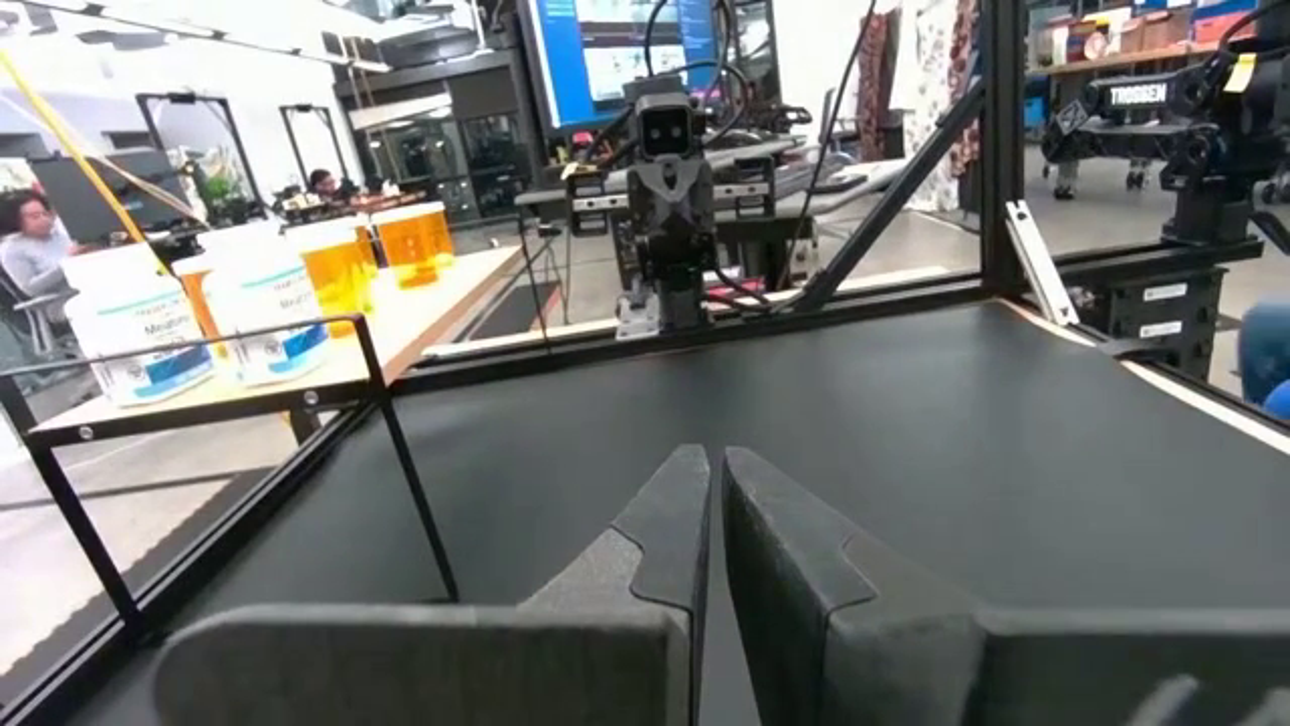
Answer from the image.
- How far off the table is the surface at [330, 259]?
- 0.196 meters
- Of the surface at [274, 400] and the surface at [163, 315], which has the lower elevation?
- The surface at [274, 400]
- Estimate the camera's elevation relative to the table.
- 0.252 meters
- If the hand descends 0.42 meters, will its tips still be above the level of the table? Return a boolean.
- False
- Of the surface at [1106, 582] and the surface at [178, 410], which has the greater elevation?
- The surface at [178, 410]
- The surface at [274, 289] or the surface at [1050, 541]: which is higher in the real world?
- The surface at [274, 289]
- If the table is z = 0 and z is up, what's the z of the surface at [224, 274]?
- 0.213 meters
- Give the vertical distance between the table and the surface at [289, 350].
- 0.168 meters
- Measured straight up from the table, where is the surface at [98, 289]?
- 0.217 meters
